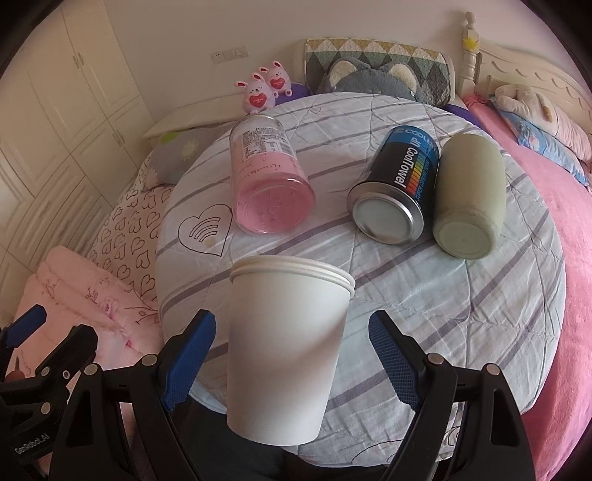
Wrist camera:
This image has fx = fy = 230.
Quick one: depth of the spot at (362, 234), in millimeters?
Somewhere near 191 millimeters.
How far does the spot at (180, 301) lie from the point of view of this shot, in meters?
Its depth is about 0.183 meters.
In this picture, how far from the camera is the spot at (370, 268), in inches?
It's about 6.8 inches away.
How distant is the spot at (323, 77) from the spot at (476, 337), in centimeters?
I'd say 107.7 centimeters.
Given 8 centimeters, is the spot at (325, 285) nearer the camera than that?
No.
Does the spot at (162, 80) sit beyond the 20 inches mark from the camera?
Yes.
